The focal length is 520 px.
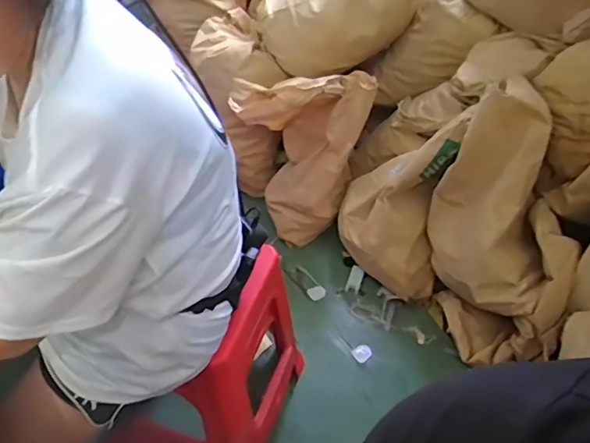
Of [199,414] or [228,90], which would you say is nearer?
[199,414]

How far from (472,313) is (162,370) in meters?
0.956

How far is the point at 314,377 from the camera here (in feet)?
4.611

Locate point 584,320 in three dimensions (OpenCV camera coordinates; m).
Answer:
(0.639, 0.217, 1.155)

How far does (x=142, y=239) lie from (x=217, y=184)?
0.428ft

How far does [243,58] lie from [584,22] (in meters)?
0.914

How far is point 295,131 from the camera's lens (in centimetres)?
166.2

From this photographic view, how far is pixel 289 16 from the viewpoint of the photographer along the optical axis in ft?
5.257

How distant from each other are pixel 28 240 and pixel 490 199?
1.040 meters

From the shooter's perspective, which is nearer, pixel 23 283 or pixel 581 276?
pixel 23 283

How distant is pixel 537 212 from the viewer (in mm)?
1313

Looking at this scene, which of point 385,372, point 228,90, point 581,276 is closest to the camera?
point 581,276

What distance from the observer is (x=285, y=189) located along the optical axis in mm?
1635

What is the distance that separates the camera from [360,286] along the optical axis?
5.181 ft

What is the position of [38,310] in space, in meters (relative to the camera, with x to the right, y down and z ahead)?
(-0.258, 0.089, 0.528)

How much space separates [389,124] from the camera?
161.8 centimetres

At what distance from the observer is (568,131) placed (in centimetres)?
123.0

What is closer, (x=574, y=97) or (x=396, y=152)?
(x=574, y=97)

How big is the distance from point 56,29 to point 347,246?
3.960 feet

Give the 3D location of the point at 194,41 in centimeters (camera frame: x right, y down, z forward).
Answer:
(-33.5, -60.0, 174.9)

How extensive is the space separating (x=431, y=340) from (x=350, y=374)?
0.836 ft

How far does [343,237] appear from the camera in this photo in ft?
5.343

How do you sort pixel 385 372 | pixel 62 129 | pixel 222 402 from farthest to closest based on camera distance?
pixel 385 372
pixel 222 402
pixel 62 129
